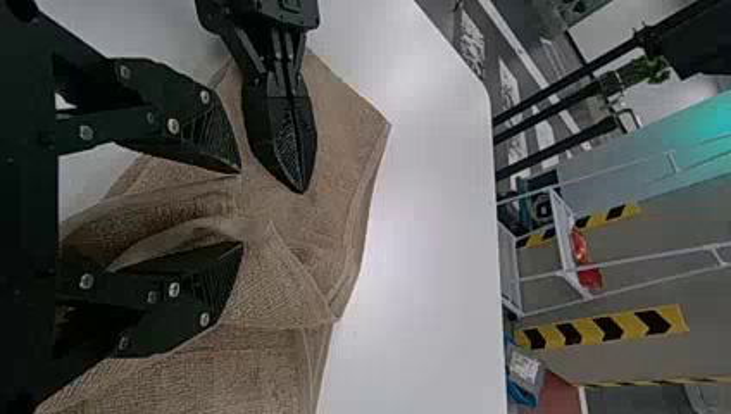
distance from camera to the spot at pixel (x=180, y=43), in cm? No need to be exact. 29 centimetres
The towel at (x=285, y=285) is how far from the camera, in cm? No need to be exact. 25 centimetres
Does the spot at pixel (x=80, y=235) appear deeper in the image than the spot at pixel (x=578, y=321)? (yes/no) no
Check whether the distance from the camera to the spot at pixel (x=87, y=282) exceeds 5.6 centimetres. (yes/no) yes
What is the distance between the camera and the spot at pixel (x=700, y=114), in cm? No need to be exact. 210 centimetres
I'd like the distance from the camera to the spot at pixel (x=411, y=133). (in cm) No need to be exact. 51 centimetres
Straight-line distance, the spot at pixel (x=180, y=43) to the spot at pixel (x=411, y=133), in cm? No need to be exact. 30 centimetres
